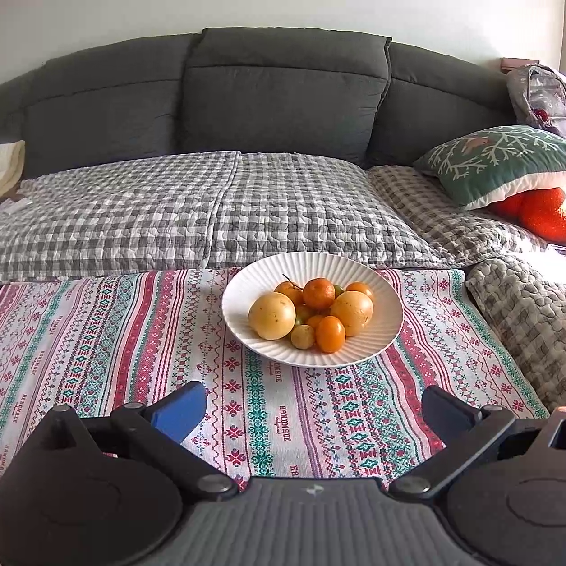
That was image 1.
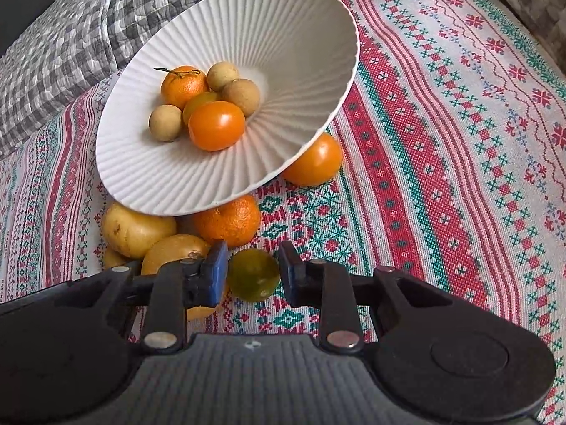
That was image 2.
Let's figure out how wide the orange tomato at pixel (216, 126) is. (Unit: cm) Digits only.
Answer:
3.6
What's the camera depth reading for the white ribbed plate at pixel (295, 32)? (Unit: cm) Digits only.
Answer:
20.6
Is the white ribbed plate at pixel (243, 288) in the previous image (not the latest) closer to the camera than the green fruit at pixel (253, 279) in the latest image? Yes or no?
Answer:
no
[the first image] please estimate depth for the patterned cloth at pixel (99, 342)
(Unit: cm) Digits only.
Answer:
35.0
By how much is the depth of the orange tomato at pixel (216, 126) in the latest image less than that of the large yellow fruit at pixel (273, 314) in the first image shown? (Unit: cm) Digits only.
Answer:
14.7
